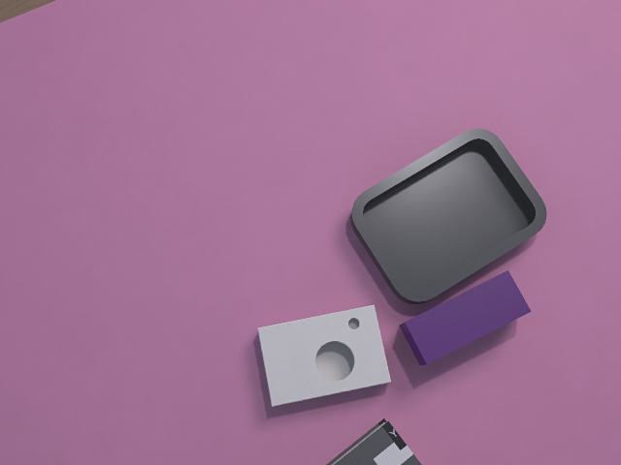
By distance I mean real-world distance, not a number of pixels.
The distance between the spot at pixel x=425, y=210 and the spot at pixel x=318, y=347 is 5 in.
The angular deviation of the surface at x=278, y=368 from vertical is 90°.
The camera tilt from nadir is 12°.
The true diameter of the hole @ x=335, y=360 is 1 in.
